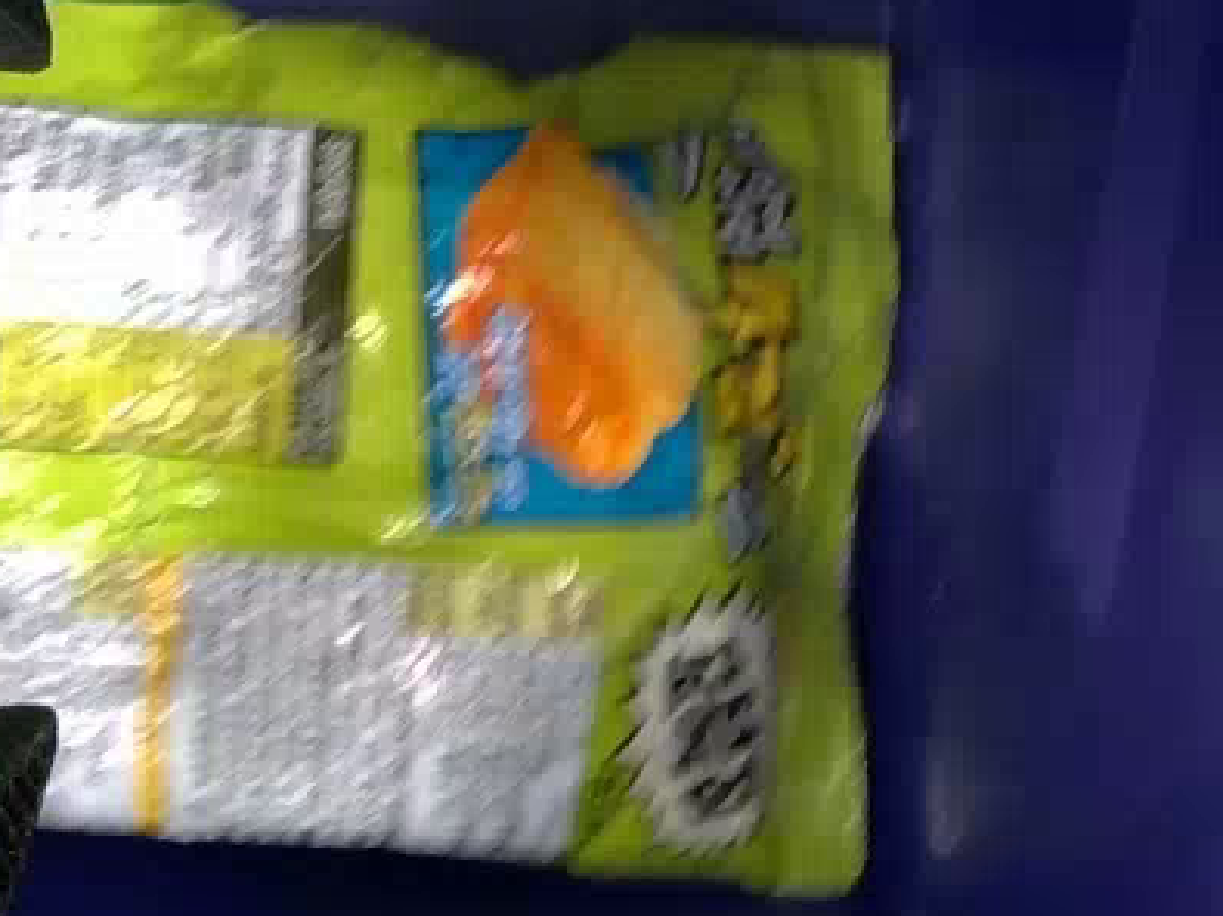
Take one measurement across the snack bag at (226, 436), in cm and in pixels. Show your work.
Actual size ≈ 14.6 cm
Edge pixels: (213, 839), (240, 14)
Size in the image = √((240 - 213)² + (839 - 14)²) = 825 px
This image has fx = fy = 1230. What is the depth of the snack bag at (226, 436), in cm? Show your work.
Distance = focal length · actual size / size in the image = 1230 · 14.6 / 825 = 21.8 cm
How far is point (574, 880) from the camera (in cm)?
24.1
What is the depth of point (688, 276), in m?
0.221
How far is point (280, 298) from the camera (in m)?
0.203
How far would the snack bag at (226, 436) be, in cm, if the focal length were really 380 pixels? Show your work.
Distance = focal length · actual size / size in the image = 380 · 14.6 / 825 = 6.7 cm
